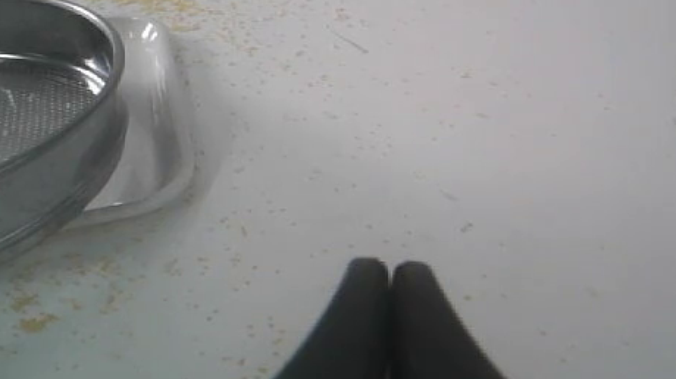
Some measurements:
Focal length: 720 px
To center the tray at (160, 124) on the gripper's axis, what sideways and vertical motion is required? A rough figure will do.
Left by 5 in, down by 3 in.
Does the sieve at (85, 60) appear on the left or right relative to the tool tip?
Left.
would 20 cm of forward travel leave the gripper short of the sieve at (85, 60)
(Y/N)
Y.
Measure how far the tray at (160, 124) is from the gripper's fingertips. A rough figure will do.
13 in.
